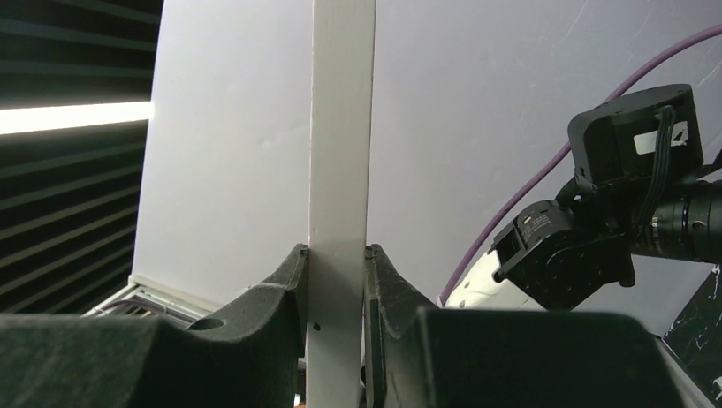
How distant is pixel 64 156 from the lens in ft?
9.031

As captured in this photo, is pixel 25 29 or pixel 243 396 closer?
pixel 243 396

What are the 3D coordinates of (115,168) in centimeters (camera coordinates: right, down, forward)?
(-206.0, -30.0, 317.5)

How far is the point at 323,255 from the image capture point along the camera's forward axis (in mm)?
134

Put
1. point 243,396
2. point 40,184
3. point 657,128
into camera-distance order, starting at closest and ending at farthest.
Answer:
point 243,396 < point 657,128 < point 40,184

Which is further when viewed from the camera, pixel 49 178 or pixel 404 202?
pixel 49 178

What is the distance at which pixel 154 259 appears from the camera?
2.684 feet

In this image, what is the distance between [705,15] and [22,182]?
3.375 meters

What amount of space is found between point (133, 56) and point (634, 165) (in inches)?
144.93

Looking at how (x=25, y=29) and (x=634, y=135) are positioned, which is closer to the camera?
(x=634, y=135)

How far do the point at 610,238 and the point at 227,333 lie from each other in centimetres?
27.1

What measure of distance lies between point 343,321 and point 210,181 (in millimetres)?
664

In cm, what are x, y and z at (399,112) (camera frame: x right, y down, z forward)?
(6.0, -14.4, 60.4)

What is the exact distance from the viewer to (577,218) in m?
0.283

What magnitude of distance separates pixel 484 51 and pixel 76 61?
3.122 m

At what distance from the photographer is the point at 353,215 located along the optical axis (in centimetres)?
13.1

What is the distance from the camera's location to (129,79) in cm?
311.3

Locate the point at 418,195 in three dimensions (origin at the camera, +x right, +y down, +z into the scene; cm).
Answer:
(9.5, -1.4, 63.6)

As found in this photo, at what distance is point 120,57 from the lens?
9.784 feet

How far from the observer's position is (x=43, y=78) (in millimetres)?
2467

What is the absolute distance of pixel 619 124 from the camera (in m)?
0.246

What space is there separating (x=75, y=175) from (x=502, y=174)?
3.289 meters

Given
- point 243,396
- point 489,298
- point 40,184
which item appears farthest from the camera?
point 40,184
